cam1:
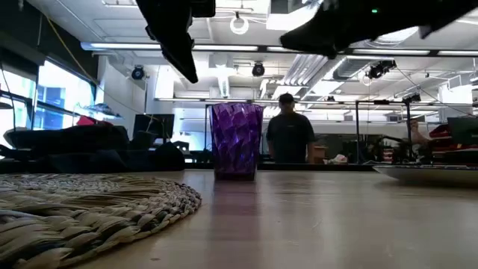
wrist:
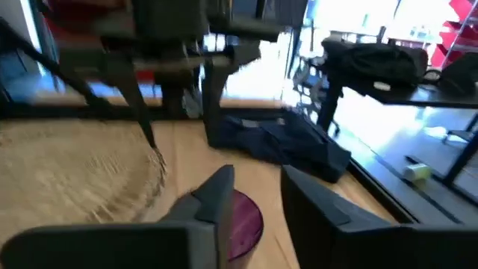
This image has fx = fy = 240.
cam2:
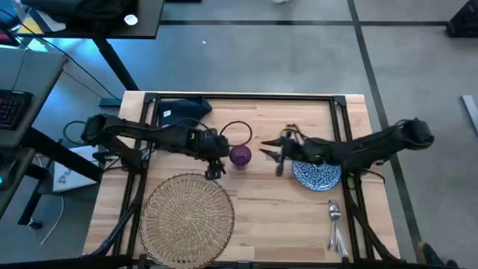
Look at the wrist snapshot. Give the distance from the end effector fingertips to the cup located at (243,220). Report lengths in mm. approx. 130 mm
